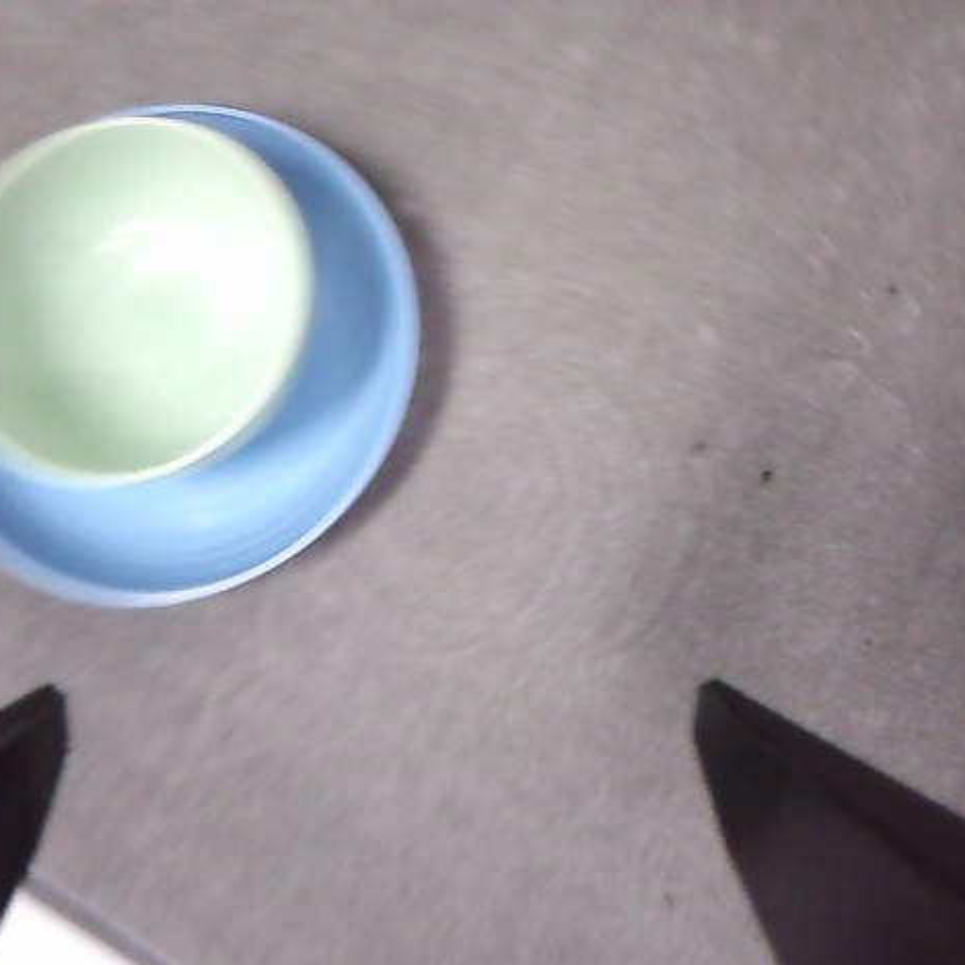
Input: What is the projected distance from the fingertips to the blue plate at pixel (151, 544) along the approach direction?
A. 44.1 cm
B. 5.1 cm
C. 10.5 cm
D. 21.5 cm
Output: D. 21.5 cm
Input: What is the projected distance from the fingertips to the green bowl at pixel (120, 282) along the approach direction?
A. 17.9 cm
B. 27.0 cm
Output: B. 27.0 cm
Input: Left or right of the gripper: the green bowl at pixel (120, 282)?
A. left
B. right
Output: A. left
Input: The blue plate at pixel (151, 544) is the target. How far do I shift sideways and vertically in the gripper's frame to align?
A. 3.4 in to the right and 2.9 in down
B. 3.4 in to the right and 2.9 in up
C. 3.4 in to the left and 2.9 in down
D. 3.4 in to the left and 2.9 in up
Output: C. 3.4 in to the left and 2.9 in down
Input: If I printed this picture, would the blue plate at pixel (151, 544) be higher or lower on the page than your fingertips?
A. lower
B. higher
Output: B. higher
